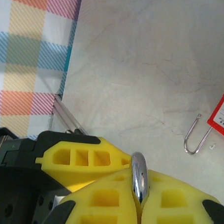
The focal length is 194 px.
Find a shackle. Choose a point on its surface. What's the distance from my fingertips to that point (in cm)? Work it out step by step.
Where the fingertips would meet: at (138, 179), depth ~ 9.3 cm
Shackle: at (138, 177), depth ~ 7.2 cm
Forward = object depth - fingertip depth = 7.2 - 9.3 = -2.1 cm
Right of the fingertips ~ 0.0 cm
Down from the fingertips ~ -0.9 cm
Total distance = sqrt(forward**2 + right**2 + down**2) = sqrt((-2.1)**2 + 0.0**2 + (-0.9)**2) = 2.3 cm
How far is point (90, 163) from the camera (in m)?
0.118
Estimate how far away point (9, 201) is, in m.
0.105
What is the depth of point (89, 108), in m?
0.508
